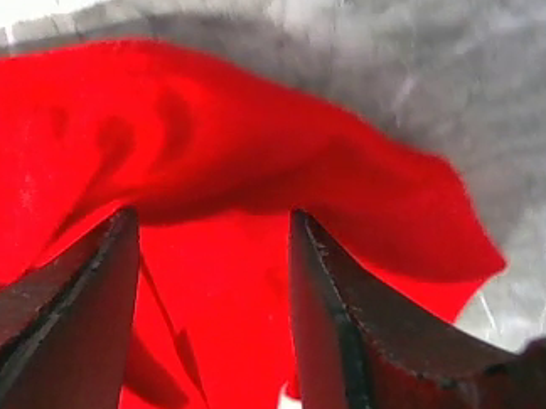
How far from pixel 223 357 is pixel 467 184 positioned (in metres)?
0.087

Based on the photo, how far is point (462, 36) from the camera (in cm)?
13.0

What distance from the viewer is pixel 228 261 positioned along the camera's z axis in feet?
0.566

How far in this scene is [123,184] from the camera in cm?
15.9

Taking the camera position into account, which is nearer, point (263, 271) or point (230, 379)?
point (263, 271)

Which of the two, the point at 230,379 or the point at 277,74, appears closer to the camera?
the point at 277,74

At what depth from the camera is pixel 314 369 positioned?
0.106 m

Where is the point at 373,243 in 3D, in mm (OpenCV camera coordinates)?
(23, 9, 156)

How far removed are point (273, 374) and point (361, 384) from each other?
0.133 metres

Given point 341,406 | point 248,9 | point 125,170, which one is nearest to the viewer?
point 341,406

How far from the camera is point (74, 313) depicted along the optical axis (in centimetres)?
9.4

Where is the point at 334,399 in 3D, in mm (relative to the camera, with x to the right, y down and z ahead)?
(7, 24, 83)

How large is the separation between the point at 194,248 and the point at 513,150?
0.080m

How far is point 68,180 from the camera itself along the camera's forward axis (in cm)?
16.0

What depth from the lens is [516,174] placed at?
146 millimetres

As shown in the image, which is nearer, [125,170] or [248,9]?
[248,9]

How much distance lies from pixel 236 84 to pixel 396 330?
7.2 cm

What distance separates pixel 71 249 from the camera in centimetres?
11.7

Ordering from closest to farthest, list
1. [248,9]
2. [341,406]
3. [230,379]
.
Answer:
[341,406]
[248,9]
[230,379]

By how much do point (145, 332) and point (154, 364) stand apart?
0.011 metres

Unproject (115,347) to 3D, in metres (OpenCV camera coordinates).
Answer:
(-0.030, 0.027, 0.125)

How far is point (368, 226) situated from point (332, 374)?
0.240 ft

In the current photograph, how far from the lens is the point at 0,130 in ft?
0.519
